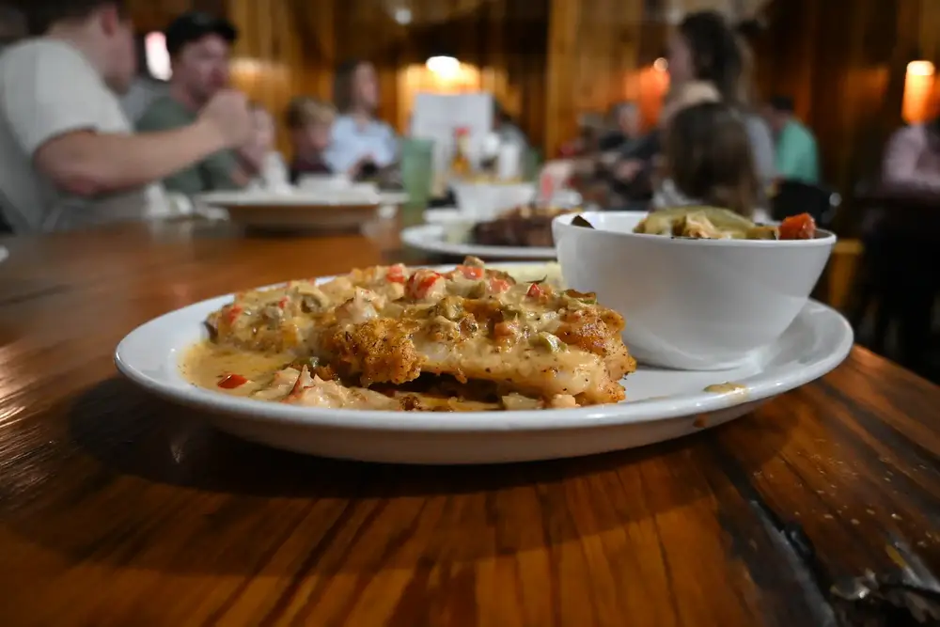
nearest to cam (the white bowl seen at [690, 288]|the blurred background plate seen at [298, 209])	The white bowl
camera range to the white oval plate seen at [487, 433]	0.346 m
pixel [747, 320] observed depth	0.471 m
the blurred background plate seen at [298, 209] distance from the white bowl seen at [690, 288]	0.731 m
farther target (pixel [168, 529], pixel [701, 289])	Pixel [701, 289]
pixel [477, 494] observed depth	0.369 m
straight-line distance the white oval plate seen at [487, 433] to pixel [477, 494]	0.036 m
